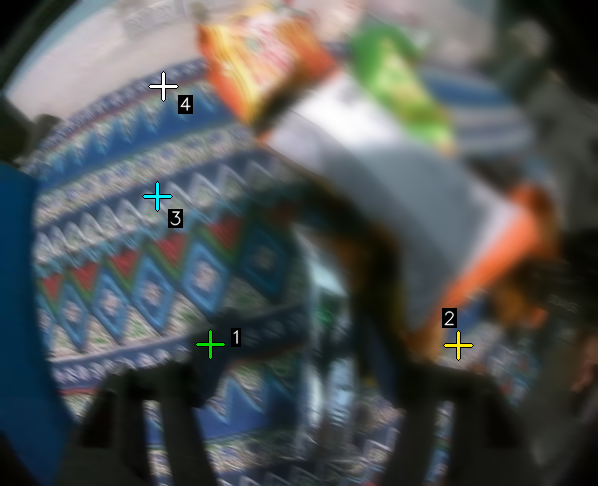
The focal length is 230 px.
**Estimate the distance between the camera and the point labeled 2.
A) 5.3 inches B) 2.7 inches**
A) 5.3 inches

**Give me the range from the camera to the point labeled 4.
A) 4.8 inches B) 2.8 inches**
A) 4.8 inches

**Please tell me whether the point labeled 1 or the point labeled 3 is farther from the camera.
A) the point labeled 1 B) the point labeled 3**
B) the point labeled 3

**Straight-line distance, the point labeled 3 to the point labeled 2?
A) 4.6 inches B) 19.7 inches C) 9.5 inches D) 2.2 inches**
C) 9.5 inches

